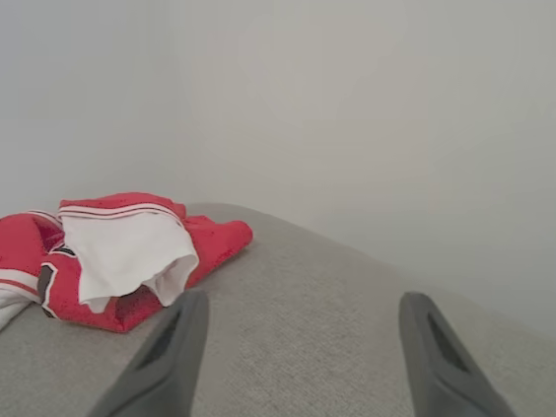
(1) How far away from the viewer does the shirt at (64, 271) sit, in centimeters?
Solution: 37.2 centimeters.
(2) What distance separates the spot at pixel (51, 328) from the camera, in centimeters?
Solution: 36.8 centimeters.
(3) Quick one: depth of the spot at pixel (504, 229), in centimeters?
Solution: 51.5 centimeters.
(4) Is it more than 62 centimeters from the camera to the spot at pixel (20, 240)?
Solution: No.
